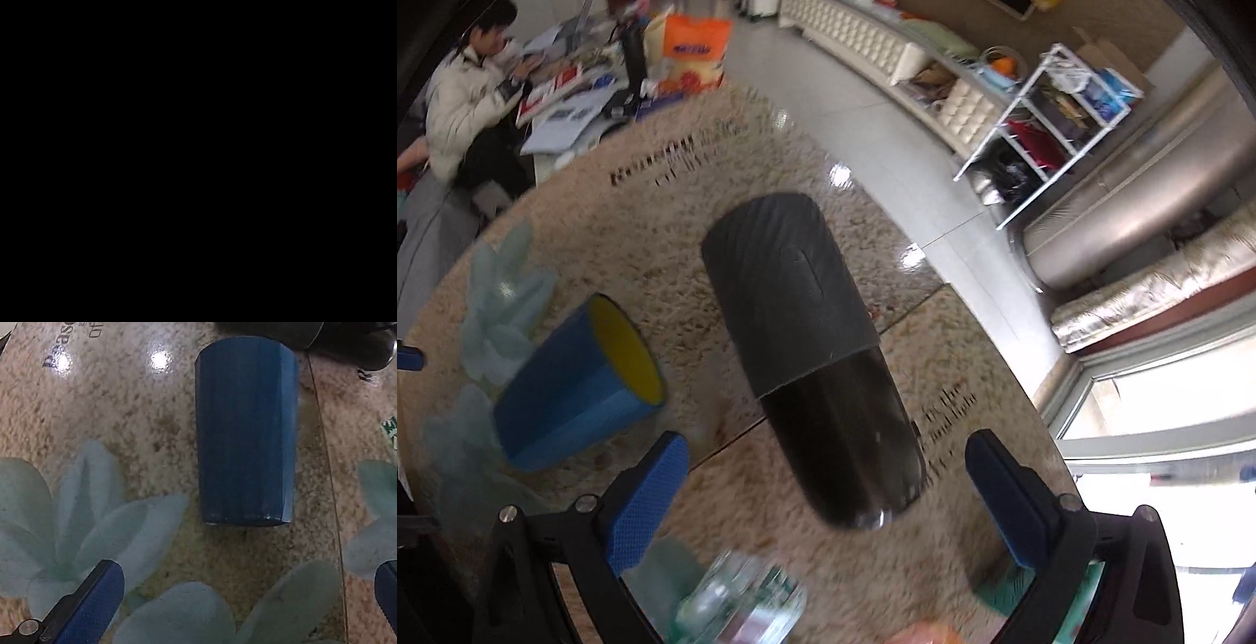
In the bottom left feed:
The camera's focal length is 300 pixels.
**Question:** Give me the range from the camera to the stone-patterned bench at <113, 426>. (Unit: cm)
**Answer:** Roughly 23.4 centimeters

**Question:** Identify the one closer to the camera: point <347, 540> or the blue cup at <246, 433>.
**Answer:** The blue cup at <246, 433>

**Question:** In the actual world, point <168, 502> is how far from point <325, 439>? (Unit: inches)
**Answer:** Roughly 5.6 inches

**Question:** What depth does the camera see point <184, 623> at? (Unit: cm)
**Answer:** Roughly 19.2 centimeters

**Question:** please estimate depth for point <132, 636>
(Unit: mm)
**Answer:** Roughly 187 millimeters

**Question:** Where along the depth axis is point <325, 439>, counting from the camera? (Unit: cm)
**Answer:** Roughly 24.2 centimeters

